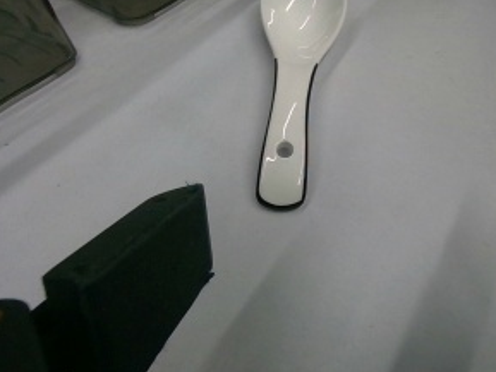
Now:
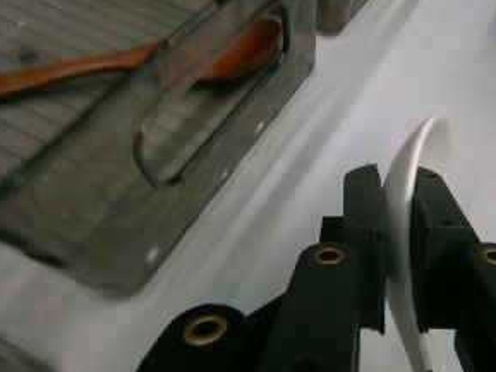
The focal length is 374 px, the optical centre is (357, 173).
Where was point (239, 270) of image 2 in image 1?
[221, 24]
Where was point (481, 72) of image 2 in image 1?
out of view
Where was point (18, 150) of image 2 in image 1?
out of view
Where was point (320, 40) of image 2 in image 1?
out of view
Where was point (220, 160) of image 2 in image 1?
out of view
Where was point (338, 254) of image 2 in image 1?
on the gripper
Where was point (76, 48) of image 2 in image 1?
out of view
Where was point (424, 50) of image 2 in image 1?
out of view
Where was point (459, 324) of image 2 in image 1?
on the gripper
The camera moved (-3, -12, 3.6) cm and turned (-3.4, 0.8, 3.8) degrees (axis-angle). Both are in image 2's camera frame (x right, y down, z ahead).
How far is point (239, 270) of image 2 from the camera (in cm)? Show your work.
Match in image 1: (221, 24)
Lens distortion: small
Without the rotation = (221, 24) rotated by (3.4, -0.8, -3.8) degrees = (201, 7)
Disparity in y = 7 - 270 = -263 px
Pixels from centre = 7 - 173 = -166 px
Depth = (focal length * move down - pixels from centre * move ahead) / disparity = (374 * (-12) - (-166) * 3.6) / (-263) = (-4488 - (-597.6)) / (-263) = -3890.4 / (-263) = 14.8 cm
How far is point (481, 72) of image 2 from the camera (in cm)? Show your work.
Match in image 1: out of view, so can't triangulate
Depth by eye: about 22.6 cm
